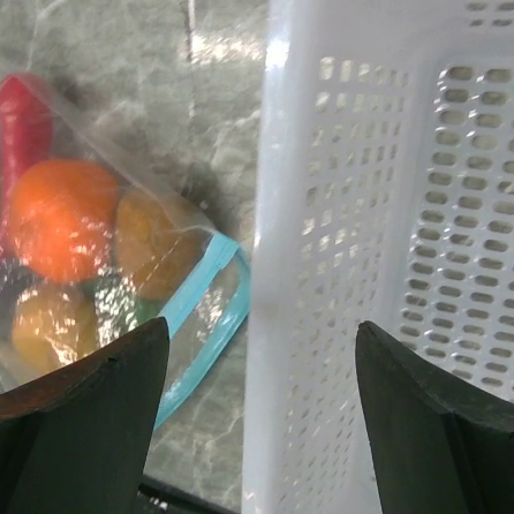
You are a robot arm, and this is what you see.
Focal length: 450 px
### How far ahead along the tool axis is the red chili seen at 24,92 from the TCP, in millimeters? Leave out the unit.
168

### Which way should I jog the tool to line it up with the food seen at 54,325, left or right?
left

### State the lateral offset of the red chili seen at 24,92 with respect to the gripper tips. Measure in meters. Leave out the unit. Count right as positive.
-0.144

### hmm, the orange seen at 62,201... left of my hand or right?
left

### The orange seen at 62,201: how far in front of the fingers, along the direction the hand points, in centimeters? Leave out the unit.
10.8

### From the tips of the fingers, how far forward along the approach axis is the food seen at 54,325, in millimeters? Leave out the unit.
70

